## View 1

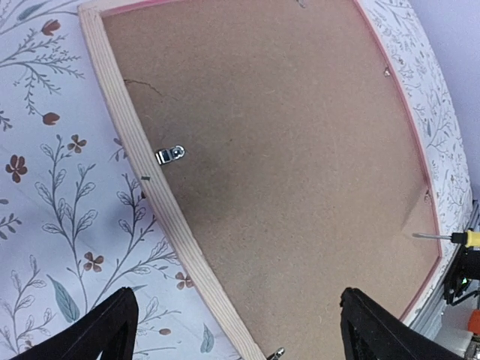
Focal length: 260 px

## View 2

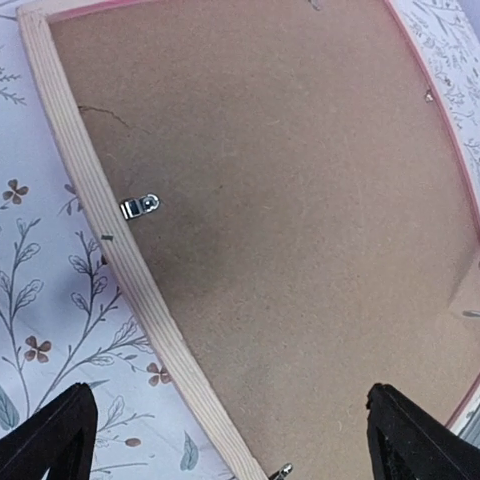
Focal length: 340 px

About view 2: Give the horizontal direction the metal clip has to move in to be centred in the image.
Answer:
right
